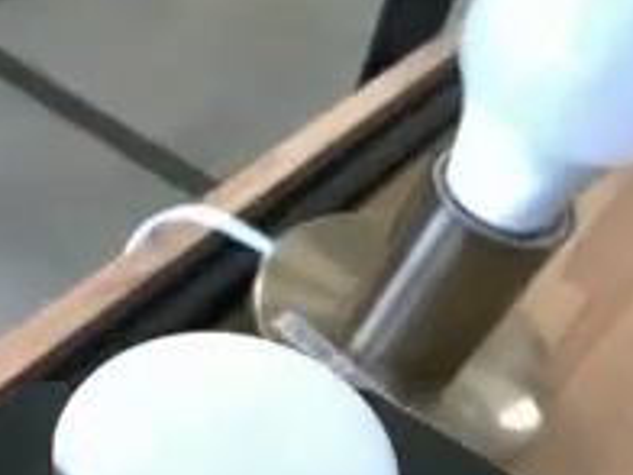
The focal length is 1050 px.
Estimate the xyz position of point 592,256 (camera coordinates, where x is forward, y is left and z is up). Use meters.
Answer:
(0.423, -0.101, -0.008)

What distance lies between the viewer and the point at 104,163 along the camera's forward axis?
1.760m

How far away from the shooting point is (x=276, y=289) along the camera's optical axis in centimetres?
32.5

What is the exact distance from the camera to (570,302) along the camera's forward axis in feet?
1.310

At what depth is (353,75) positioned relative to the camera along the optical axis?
7.067 ft

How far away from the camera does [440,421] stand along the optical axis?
31.2 centimetres

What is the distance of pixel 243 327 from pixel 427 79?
18.2cm

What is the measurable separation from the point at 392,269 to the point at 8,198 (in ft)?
4.684

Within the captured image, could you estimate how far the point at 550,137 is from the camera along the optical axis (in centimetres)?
25.3

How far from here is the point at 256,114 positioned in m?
1.976

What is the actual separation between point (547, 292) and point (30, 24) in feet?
6.034

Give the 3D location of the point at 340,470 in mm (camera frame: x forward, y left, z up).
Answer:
(81, -2, -18)

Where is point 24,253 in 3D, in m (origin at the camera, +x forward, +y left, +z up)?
(1.543, 0.443, -0.024)

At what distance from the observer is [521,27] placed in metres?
0.245

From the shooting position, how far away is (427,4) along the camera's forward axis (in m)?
0.545

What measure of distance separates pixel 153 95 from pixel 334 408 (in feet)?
6.279

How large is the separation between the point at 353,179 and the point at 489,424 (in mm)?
115
